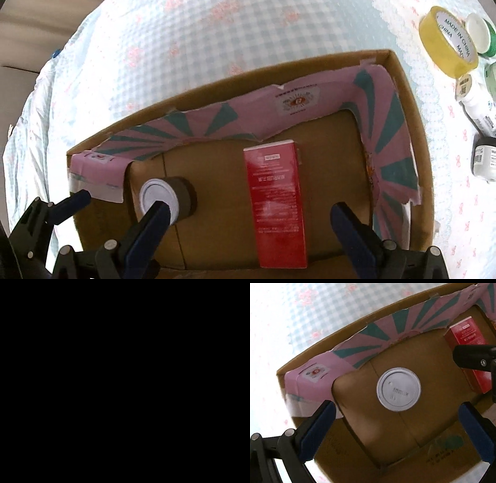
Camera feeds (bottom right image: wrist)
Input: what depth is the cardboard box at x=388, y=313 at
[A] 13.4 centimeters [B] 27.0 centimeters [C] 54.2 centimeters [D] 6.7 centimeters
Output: A
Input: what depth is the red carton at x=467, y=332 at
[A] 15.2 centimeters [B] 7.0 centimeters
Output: A
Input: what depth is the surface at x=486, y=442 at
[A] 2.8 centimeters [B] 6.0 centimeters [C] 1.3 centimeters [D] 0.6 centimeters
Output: B
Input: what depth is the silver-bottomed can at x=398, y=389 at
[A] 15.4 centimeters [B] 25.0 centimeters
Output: A
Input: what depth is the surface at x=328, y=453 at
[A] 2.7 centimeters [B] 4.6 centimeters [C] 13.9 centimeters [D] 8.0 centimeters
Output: C
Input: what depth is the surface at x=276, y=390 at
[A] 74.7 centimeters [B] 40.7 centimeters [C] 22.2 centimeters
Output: C
